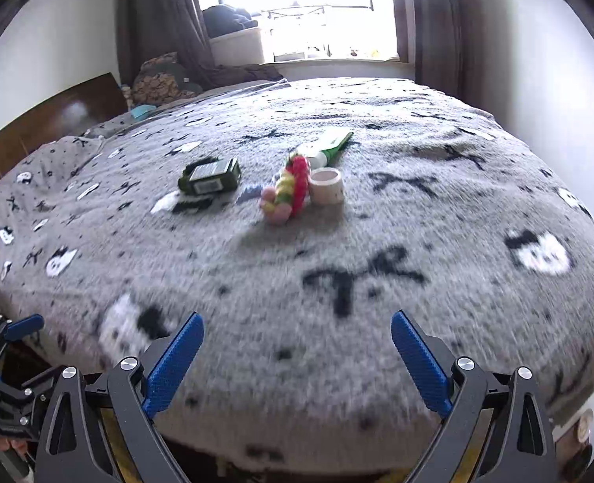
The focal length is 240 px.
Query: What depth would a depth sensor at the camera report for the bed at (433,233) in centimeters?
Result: 18.2 cm
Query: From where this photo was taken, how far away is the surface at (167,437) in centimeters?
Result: 10.9 cm
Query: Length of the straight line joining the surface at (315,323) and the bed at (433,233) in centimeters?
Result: 12.5 cm
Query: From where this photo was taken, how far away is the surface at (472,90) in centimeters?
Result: 107.0 cm
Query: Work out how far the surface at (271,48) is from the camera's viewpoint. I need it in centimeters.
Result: 139.3 cm
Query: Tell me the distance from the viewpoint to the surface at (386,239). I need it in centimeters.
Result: 18.3 cm
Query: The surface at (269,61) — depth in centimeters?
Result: 141.2 cm
